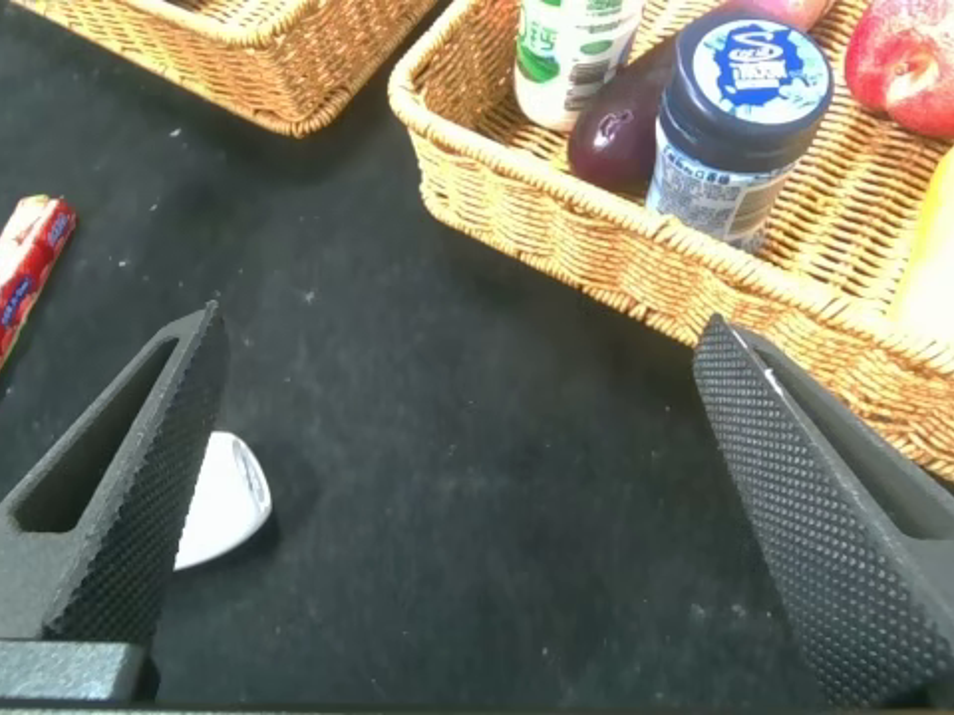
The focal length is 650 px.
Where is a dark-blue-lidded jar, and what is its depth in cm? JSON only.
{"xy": [746, 100], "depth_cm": 19.4}
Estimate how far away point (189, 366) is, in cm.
10.8
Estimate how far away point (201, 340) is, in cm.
11.3
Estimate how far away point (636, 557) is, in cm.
23.3
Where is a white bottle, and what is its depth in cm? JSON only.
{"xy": [557, 40], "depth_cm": 26.1}
